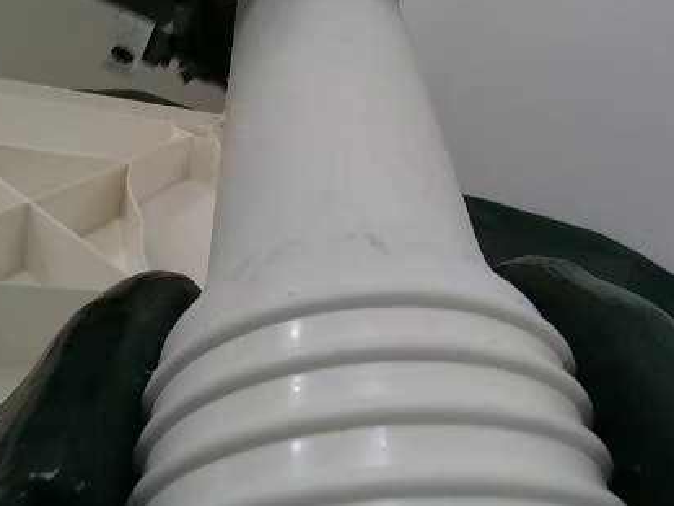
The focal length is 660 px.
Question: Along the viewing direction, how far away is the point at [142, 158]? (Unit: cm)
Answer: 39.9 centimetres

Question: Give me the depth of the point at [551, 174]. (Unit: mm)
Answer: 534 millimetres

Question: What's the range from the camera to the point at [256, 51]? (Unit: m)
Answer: 0.105 metres

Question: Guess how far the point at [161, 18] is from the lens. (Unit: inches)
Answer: 4.2 inches

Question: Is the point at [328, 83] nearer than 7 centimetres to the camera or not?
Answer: no

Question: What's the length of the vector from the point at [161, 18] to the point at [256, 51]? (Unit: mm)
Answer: 18 millimetres

